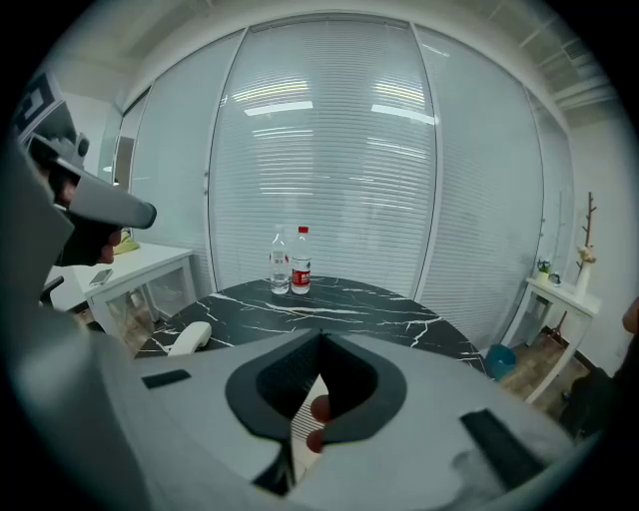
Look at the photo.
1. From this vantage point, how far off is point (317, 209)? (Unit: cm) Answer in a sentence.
The depth of point (317, 209) is 62.6 centimeters.
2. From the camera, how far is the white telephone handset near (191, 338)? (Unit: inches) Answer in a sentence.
Relative to the camera, the white telephone handset near (191, 338) sits at a depth of 8.2 inches.
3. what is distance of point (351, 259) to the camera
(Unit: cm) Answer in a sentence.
The range from the camera to point (351, 259) is 66.2 centimeters.
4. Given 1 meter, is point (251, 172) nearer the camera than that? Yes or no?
Yes
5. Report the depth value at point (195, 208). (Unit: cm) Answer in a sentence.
The distance between the lens and point (195, 208) is 67.7 centimeters.
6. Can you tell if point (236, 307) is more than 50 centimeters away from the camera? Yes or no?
No
